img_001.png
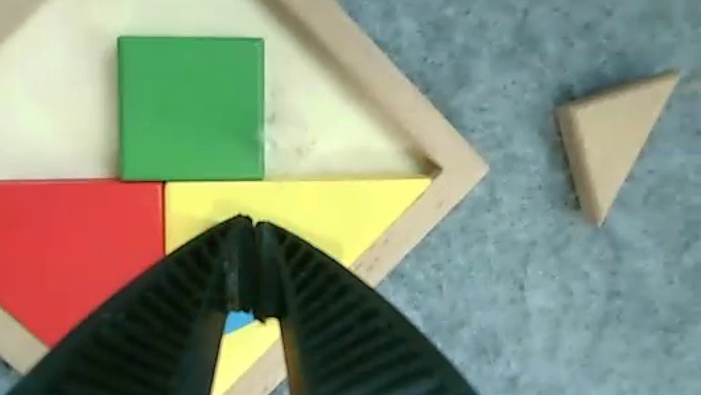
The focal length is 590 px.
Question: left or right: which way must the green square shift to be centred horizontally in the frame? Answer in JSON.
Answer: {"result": "right"}

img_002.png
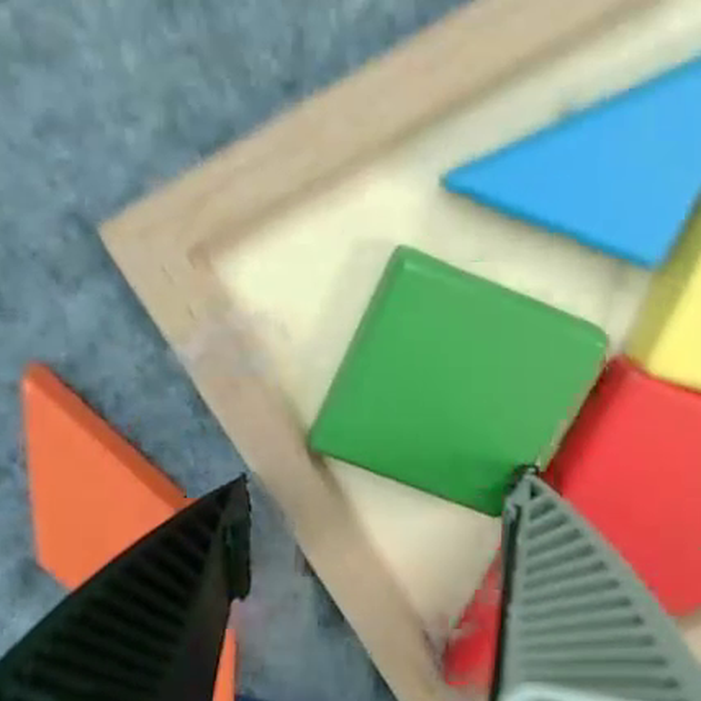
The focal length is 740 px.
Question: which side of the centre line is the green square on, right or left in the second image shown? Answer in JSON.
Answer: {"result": "right"}

